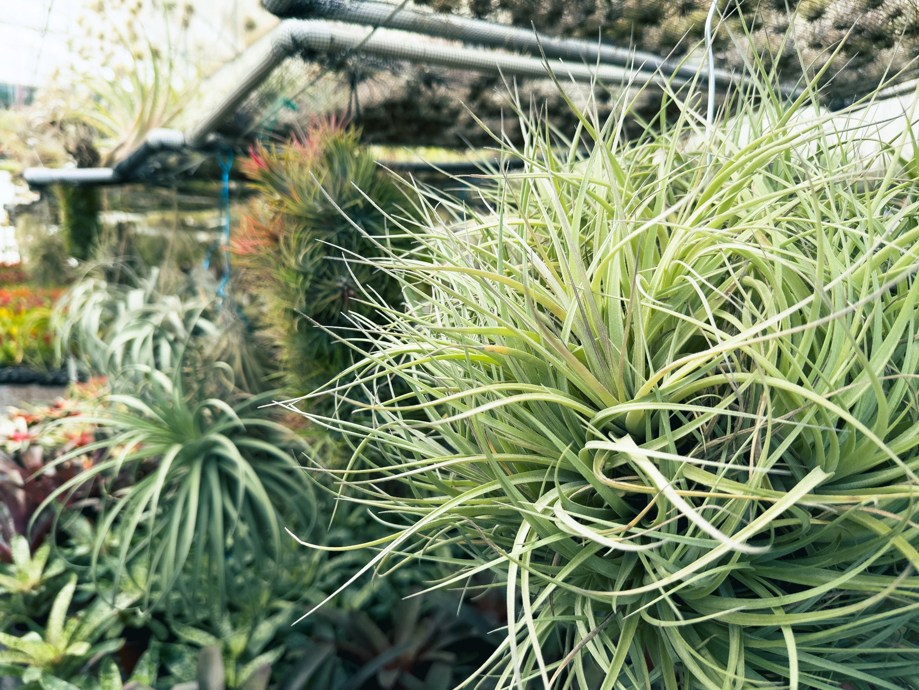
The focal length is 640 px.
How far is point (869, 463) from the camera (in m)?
0.34
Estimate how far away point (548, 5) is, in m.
0.78
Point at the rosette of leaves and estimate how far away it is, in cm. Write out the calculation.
Pixel: (193, 488)
Endpoints: (83, 414), (281, 552)
Span in pixels = √((281 − 83)² + (552 − 414)²) = 241 px
Physical span ≈ 33.4 cm
Depth = focal length × physical span ÷ span in pixels = 640 × 33.4 ÷ 241 = 88.7 cm
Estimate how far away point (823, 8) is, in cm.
64.5
